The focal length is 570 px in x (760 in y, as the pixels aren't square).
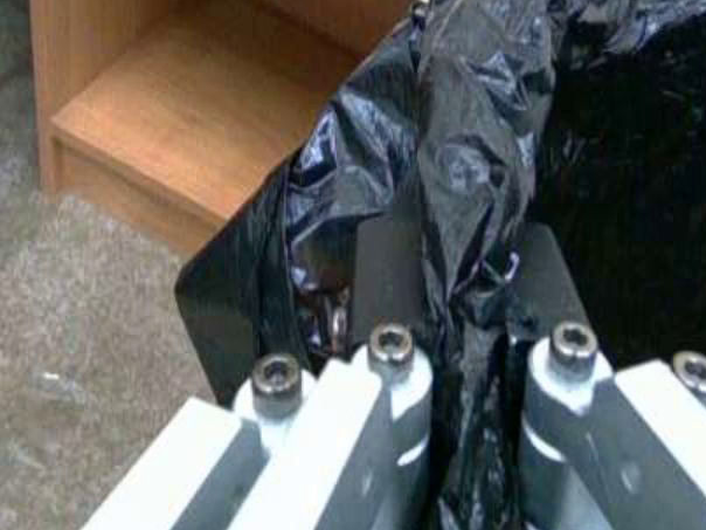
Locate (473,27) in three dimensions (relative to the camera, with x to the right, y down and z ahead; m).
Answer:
(0.027, -0.040, 0.126)

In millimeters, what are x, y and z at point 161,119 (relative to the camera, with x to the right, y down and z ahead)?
(-180, -104, 547)

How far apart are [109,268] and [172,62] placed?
0.581 ft

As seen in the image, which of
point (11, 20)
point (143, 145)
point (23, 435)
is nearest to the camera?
point (23, 435)

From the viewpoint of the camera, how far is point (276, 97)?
2.034 ft

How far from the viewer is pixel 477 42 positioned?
0.124m

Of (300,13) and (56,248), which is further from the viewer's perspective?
(300,13)

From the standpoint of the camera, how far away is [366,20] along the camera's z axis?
2.315 feet

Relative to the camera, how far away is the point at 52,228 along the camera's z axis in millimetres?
532

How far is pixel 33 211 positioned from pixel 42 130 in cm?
6.0

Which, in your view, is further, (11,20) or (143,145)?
(11,20)

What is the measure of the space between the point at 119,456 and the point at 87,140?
206mm

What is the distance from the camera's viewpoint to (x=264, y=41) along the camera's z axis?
674 millimetres

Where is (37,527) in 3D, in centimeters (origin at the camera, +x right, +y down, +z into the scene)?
(-20.9, 13.0, 40.3)

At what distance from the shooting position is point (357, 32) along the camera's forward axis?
0.718m

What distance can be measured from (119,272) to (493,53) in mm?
472

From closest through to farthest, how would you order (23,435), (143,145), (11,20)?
1. (23,435)
2. (143,145)
3. (11,20)

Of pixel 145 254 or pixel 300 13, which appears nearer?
pixel 145 254

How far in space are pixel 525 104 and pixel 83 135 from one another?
47.7 cm

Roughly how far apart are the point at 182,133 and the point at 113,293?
124 mm

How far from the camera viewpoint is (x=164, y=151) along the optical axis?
1.723 feet

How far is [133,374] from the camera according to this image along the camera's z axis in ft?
1.572

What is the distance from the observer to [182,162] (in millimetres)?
525
